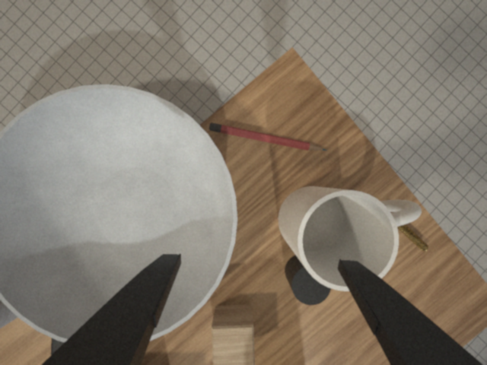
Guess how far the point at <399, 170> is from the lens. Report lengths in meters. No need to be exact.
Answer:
0.23 meters
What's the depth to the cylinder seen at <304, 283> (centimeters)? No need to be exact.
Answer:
20 centimeters
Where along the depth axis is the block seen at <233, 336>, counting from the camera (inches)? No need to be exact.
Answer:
8 inches
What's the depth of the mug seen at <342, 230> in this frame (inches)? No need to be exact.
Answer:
9 inches
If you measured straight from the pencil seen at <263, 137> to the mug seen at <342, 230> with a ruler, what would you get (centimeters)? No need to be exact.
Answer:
12 centimeters
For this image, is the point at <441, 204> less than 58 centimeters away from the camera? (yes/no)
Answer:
yes
